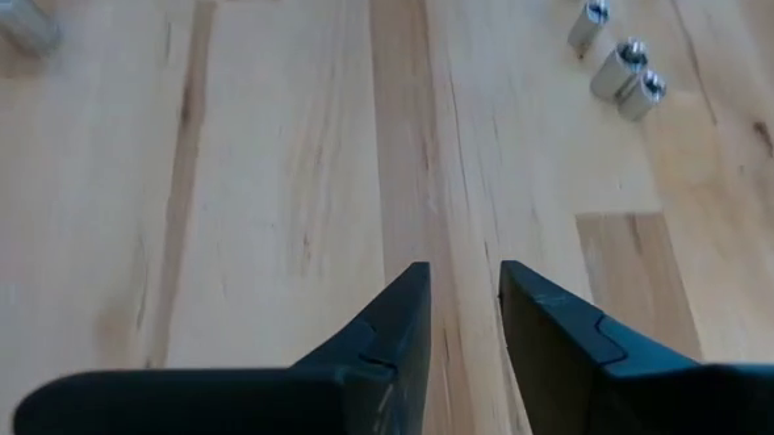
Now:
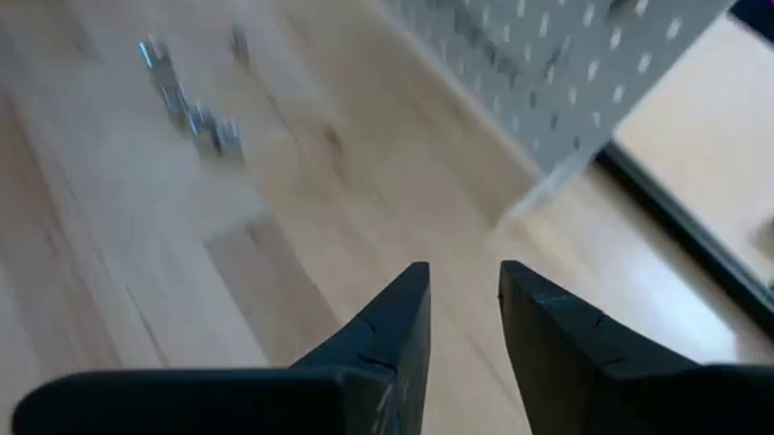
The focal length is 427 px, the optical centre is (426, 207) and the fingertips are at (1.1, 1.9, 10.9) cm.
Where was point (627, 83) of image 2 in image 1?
out of view
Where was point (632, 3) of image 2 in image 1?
out of view
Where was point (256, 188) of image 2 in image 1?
[652, 172]
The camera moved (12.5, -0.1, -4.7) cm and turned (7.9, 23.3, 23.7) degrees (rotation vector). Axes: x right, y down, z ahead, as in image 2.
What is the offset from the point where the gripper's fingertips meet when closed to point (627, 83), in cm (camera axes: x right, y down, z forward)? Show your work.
In image 1: out of view, so can't triangulate
Depth by eye ~ 28.2 cm
Right of the camera ~ 13.4 cm
Down from the camera ~ -8.3 cm
Offset = (right, down, depth) - fingertips = (13.4, -8.3, 28.2) - (1.1, 1.9, 10.9) = (12.3, -10.2, 17.3) cm
Between the fingers? no
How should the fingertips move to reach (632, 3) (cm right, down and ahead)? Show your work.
In image 1: out of view, so can't triangulate
Depth by eye ~ 25.9 cm
Right of the camera ~ 12.6 cm
Down from the camera ~ -12.5 cm
Offset = (right, down, depth) - fingertips = (12.6, -12.5, 25.9) - (1.1, 1.9, 10.9) = (11.5, -14.4, 15.0) cm
Between the fingers? no
